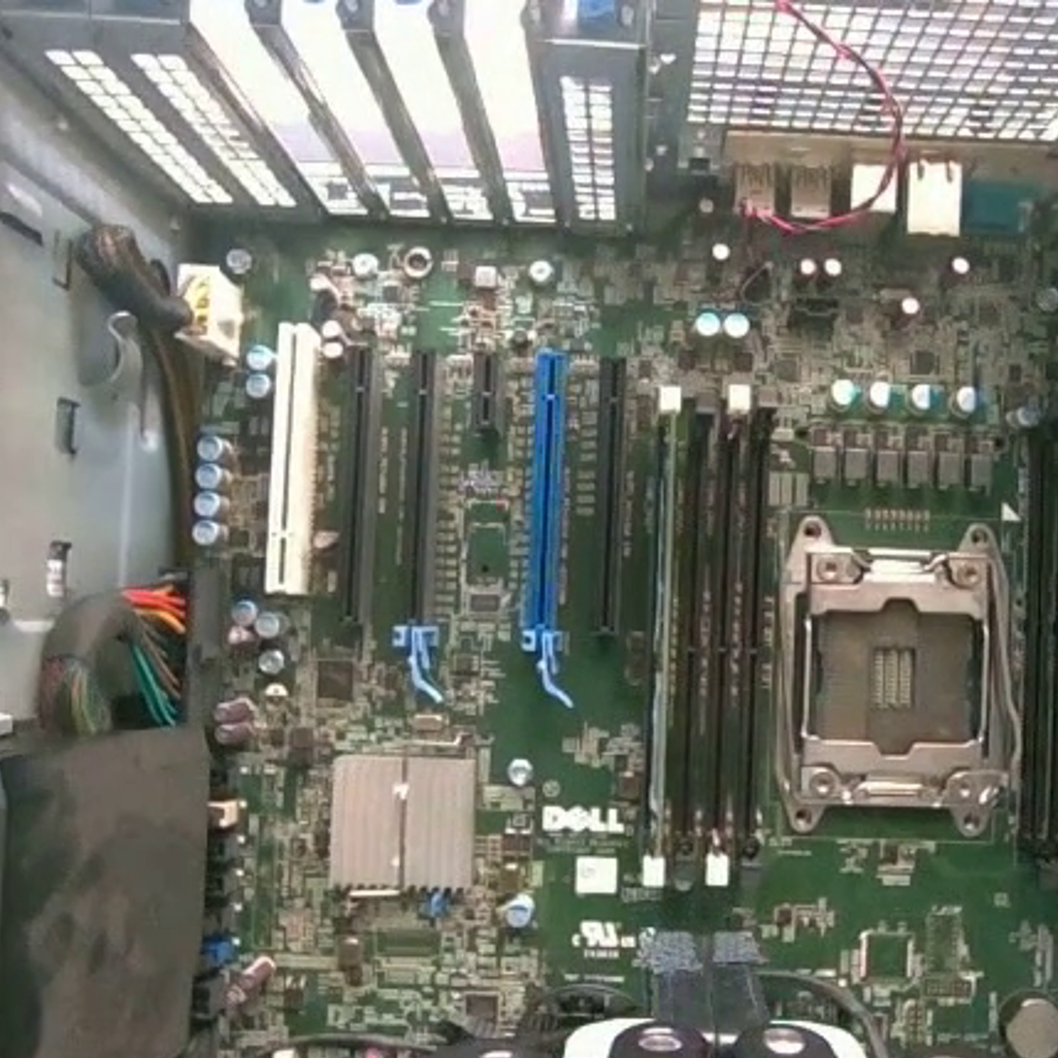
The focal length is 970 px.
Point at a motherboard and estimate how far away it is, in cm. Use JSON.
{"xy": [622, 553], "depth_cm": 32.3}
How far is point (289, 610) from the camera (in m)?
0.321
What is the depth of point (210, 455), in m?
0.316
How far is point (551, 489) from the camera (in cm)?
31.9
